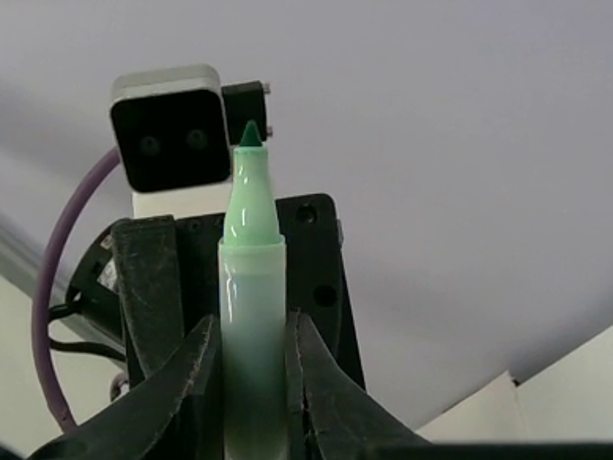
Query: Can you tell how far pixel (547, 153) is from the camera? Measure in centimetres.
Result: Roughly 59.1 cm from the viewpoint.
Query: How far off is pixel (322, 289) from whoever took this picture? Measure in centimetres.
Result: Around 20.5 cm.
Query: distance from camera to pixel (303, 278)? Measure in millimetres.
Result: Its depth is about 205 mm.
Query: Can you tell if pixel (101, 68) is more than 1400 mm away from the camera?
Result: No.
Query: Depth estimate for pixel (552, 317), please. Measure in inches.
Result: Roughly 25.9 in.
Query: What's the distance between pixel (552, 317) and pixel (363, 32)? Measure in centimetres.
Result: That's roughly 35.1 cm.
